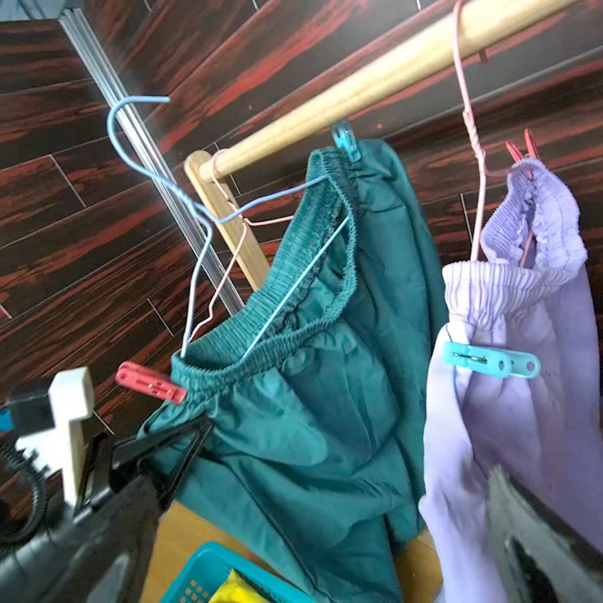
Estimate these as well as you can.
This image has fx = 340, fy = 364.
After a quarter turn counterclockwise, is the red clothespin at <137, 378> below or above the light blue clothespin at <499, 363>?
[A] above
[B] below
[B] below
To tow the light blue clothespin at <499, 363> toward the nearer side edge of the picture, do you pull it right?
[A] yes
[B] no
[A] yes
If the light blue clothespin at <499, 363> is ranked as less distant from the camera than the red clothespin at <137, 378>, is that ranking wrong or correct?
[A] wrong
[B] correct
[B] correct
